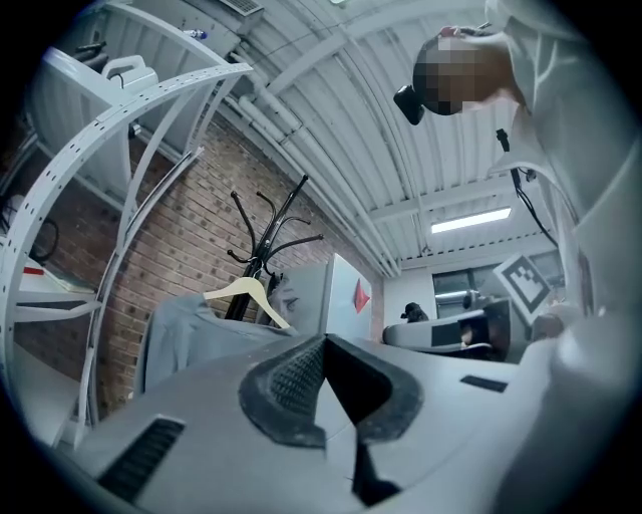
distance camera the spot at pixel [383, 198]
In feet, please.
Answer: 6.7 feet
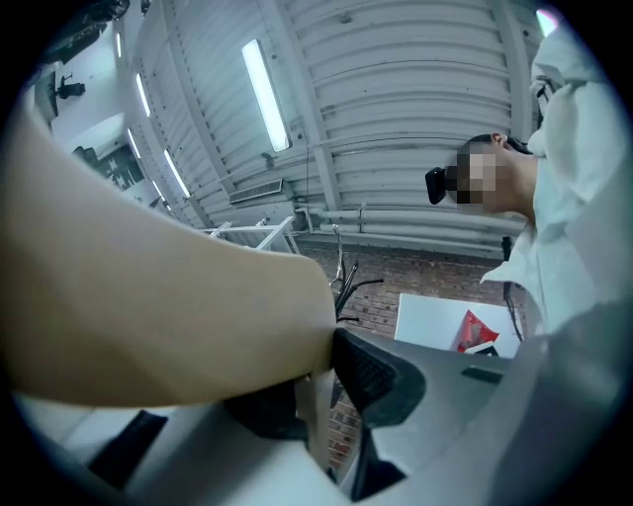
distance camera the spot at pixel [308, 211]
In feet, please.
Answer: 5.9 feet
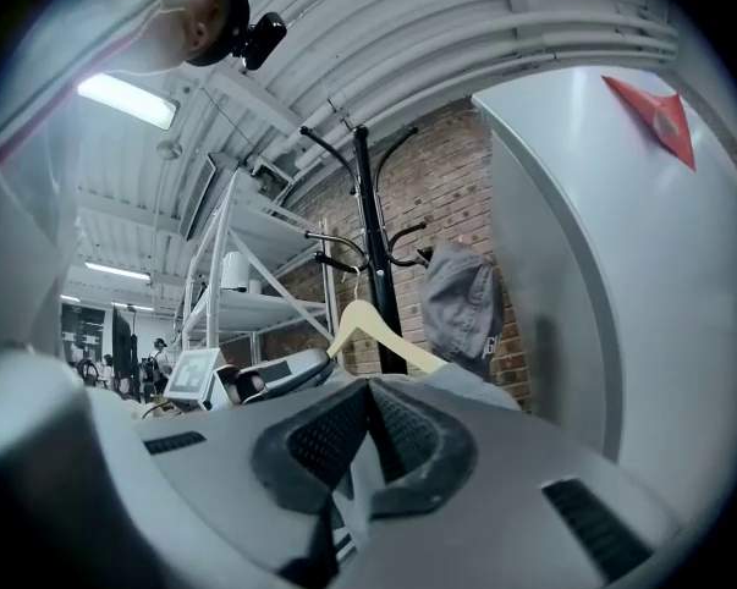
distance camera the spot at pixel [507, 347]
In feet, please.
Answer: 2.0 feet
